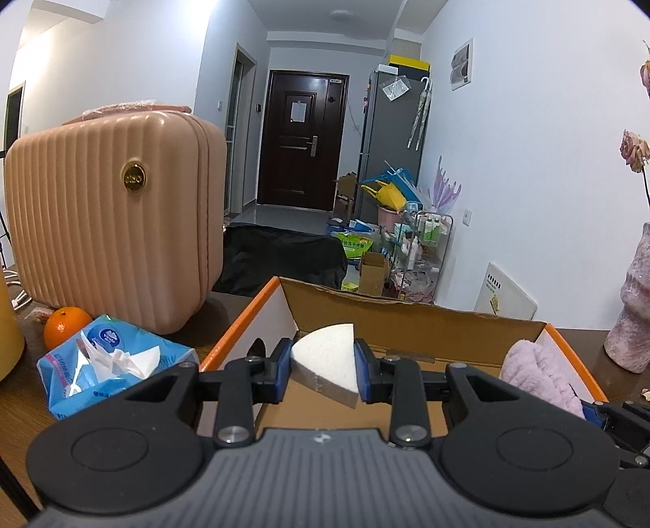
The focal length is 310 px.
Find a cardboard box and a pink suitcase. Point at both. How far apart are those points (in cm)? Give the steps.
Cardboard box: pixel (373, 270), depth ≈ 196.8 cm
Pink suitcase: pixel (116, 195), depth ≈ 22.5 cm
Difference in the image plane ≈ 51.9 cm
Depth difference = 196.8 - 22.5 = 174.3 cm
Straight-line distance = sqrt(difference in the image plane^2 + depth difference^2) = sqrt(51.9^2 + 174.3^2) = 181.9 cm
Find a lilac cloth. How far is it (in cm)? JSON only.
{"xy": [529, 367], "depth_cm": 15.2}
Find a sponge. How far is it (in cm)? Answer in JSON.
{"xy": [323, 356], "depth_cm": 13.2}
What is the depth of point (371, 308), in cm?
31.9
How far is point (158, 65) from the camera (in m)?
1.872
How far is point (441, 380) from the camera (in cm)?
9.3
